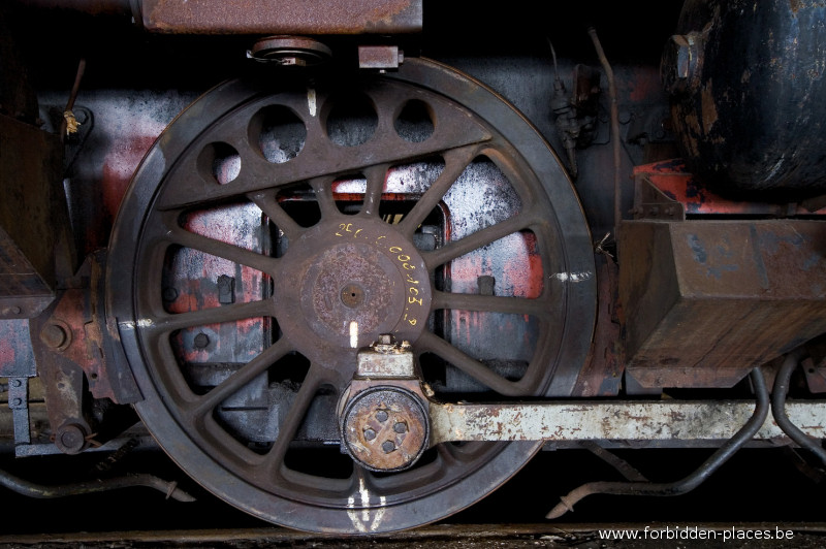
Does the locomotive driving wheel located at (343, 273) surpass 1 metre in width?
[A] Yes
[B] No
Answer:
A
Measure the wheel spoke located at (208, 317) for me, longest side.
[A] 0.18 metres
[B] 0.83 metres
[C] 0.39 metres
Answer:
C
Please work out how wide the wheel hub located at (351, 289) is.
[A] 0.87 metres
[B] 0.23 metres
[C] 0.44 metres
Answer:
C
